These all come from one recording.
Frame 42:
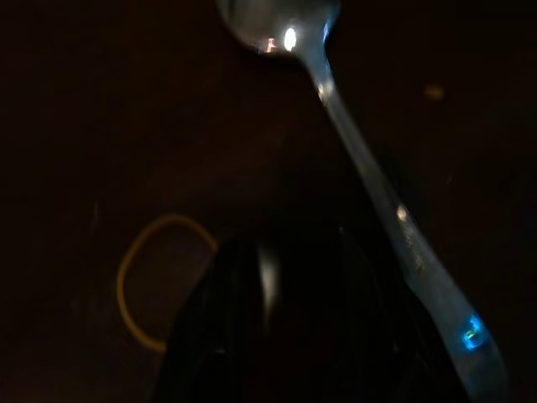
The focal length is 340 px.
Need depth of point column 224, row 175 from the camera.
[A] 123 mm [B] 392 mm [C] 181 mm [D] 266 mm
A
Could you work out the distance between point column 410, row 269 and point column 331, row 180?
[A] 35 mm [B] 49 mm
A
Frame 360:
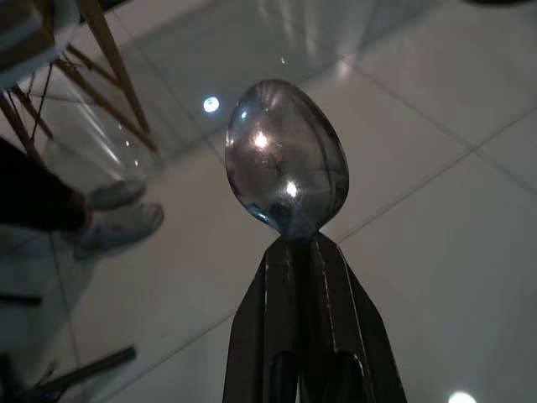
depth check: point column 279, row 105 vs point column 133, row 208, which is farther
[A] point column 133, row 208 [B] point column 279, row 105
A
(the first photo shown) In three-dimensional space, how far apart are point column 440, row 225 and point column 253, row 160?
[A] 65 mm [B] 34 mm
A
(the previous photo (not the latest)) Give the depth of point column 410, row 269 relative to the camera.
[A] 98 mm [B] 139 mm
A
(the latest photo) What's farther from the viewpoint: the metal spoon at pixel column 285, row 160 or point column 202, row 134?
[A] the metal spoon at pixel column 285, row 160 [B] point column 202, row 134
B
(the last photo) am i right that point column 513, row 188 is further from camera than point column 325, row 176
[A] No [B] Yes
B
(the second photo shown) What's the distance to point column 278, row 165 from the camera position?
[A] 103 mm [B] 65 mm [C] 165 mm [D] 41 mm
A
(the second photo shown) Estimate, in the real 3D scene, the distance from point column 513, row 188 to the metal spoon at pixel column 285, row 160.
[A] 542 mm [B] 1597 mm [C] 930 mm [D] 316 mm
C
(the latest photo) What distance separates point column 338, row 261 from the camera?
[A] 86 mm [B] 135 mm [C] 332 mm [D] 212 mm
A
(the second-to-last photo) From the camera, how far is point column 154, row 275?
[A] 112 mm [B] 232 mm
A
